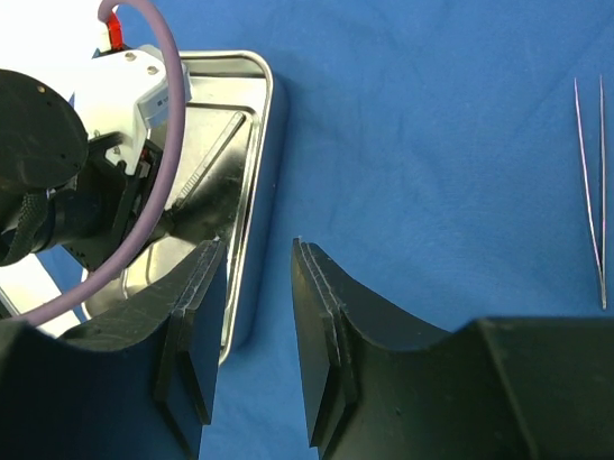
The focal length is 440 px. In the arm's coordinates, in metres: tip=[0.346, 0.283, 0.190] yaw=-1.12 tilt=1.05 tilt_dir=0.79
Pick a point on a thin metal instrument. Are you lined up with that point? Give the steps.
Thin metal instrument: at (599, 246)
Going straight down, the gripper lands at: (383, 238)
Gap right in the picture ≈ 0.121 m
Gap up in the picture ≈ -0.003 m
Picture right, in the arm's axes = (cos(yaw), sin(yaw)) = (cos(-1.12), sin(-1.12)) = (0.436, -0.900)
Picture up, in the arm's axes = (-sin(yaw), cos(yaw)) = (0.900, 0.436)
Move = gap right * picture right + gap up * picture up = 0.121 * (0.436, -0.900) + (-0.003) * (0.900, 0.436) = (0.050, -0.110) m
Goal = tip + move = (0.346, 0.283) + (0.050, -0.110) = (0.396, 0.173) m
Length of the move = sqrt(0.050^2 + (-0.110)^2) = 0.121 m
Lined up (within 0.02 m)? 0.121 >= 0.02, so no
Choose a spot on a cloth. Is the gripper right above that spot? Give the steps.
Cloth: at (427, 45)
Going straight down, the gripper lands at: (383, 238)
Gap right in the picture ≈ 0.033 m
Gap up in the picture ≈ 0.131 m
Picture right, in the arm's axes = (cos(yaw), sin(yaw)) = (cos(-1.12), sin(-1.12)) = (0.436, -0.900)
Picture up, in the arm's axes = (-sin(yaw), cos(yaw)) = (0.900, 0.436)
Move = gap right * picture right + gap up * picture up = 0.033 * (0.436, -0.900) + 0.131 * (0.900, 0.436) = (0.132, 0.027) m
Goal = tip + move = (0.346, 0.283) + (0.132, 0.027) = (0.478, 0.310) m
Length of the move = sqrt(0.132^2 + 0.027^2) = 0.135 m
Lined up (within 0.02 m)? 0.135 >= 0.02, so no
